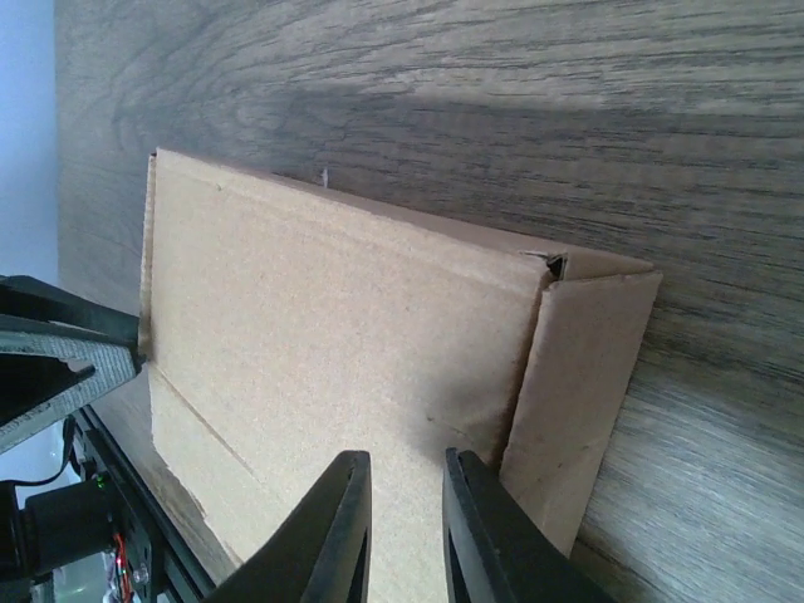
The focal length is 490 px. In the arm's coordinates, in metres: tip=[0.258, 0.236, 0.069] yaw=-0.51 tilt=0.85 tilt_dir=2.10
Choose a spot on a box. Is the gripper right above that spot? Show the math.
Box: at (322, 320)
Where the gripper would land: (434, 467)
Offset right in the picture ≈ -0.035 m
Offset up in the picture ≈ 0.028 m
Picture right, in the arm's axes = (cos(yaw), sin(yaw)) = (cos(-0.51), sin(-0.51)) = (0.873, -0.488)
Picture up, in the arm's axes = (-sin(yaw), cos(yaw)) = (0.488, 0.873)
Move = offset right × picture right + offset up × picture up = -0.035 × (0.873, -0.488) + 0.028 × (0.488, 0.873) = (-0.017, 0.042) m
Target = tip + move = (0.258, 0.236) + (-0.017, 0.042) = (0.241, 0.278) m
Length of the move = √((-0.017)² + 0.042²) = 0.045 m
Lined up (within 0.02 m)? 0.045 ≥ 0.02, so no
